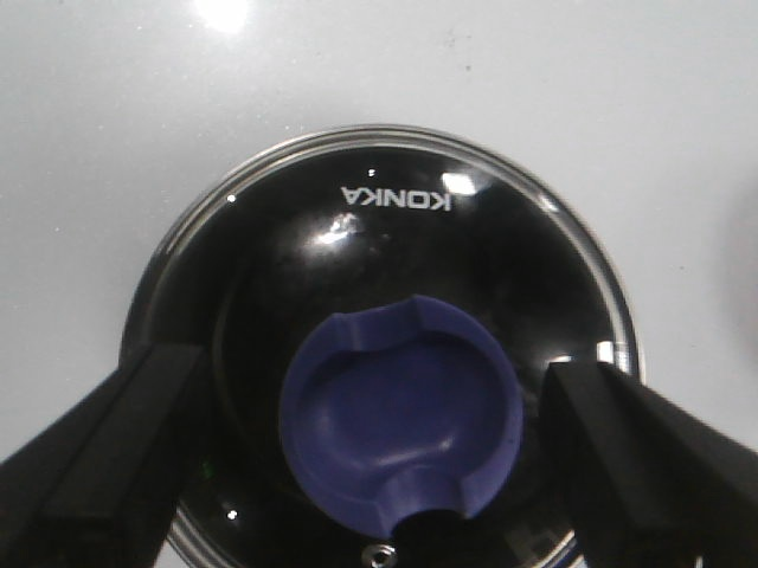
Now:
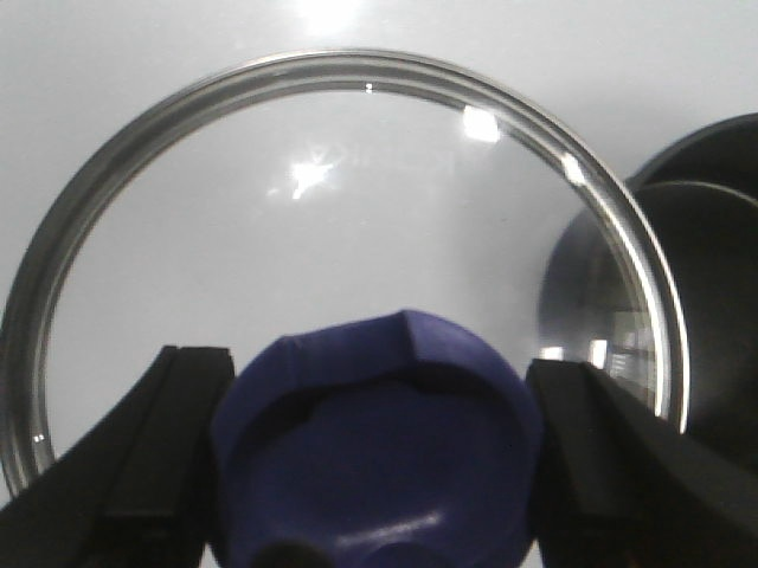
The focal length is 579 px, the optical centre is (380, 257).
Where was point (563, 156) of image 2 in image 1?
moved
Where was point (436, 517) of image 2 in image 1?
moved
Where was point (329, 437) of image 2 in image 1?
moved
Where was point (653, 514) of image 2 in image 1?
on the gripper
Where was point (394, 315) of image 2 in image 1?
on the gripper
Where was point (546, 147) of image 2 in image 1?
moved
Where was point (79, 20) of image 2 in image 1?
out of view
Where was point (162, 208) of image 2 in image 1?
out of view
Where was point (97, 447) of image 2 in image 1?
on the gripper
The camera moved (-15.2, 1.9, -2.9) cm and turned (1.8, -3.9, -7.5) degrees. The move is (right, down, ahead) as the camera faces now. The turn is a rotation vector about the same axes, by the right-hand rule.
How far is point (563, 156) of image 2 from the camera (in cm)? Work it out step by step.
Same point in image 1: it moved, so can't triangulate
Depth ≈ 16.7 cm
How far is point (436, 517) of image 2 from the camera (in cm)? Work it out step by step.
Same point in image 1: it moved, so can't triangulate
Depth ≈ 8.7 cm
